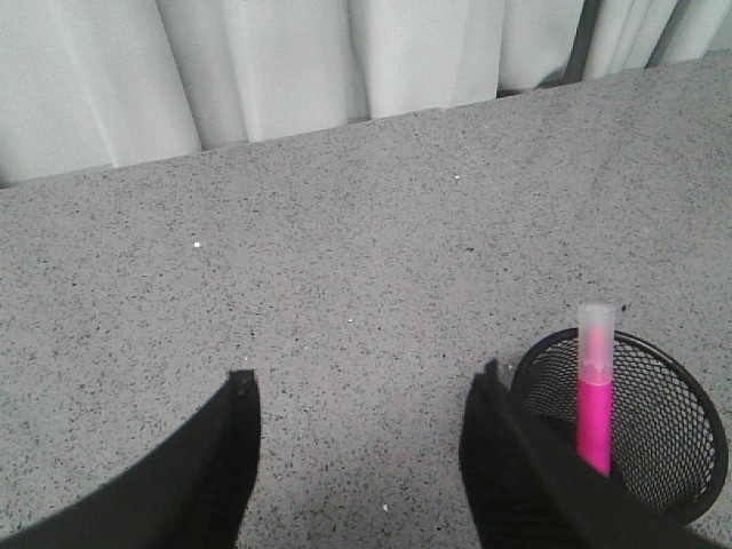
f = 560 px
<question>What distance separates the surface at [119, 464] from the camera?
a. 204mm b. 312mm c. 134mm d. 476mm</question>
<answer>b</answer>
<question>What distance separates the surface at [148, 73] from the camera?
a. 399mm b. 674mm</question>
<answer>a</answer>
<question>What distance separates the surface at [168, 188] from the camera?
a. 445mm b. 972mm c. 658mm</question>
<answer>a</answer>
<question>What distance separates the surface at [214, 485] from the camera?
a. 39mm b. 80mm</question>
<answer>b</answer>
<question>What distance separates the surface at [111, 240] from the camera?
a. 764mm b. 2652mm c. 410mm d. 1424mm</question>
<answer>c</answer>
